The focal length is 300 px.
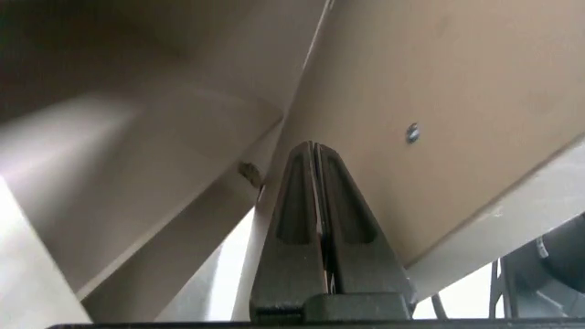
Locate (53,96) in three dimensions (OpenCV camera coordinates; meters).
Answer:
(-0.321, -0.097, 0.397)

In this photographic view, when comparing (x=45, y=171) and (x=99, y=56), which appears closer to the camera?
(x=45, y=171)

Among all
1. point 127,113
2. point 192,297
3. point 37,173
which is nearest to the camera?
point 37,173

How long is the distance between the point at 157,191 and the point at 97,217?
0.205 feet

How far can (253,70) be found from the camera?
1.648 feet

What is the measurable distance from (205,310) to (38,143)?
0.481 m

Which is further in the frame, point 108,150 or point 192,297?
point 192,297

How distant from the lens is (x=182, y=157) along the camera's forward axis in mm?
379

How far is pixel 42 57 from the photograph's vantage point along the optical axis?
44.1cm

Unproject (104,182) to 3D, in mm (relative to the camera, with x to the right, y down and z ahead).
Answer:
(-202, 15, 320)

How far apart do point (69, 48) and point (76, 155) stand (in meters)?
0.257

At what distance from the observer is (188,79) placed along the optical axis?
497 mm

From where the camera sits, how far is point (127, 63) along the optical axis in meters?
0.489

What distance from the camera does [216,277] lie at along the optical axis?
67.0 cm

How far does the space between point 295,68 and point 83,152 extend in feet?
1.024

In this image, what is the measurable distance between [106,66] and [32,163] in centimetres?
23.2

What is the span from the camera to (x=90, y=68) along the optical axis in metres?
0.459

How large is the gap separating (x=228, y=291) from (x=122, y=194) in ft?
1.463

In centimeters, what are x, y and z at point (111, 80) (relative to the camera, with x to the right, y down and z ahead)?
(-27.6, -13.5, 45.5)

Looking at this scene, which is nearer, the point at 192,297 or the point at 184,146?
the point at 184,146

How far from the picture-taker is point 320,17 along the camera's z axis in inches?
16.47

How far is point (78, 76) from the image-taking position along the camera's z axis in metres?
0.440

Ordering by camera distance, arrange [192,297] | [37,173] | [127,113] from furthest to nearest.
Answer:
[192,297]
[127,113]
[37,173]
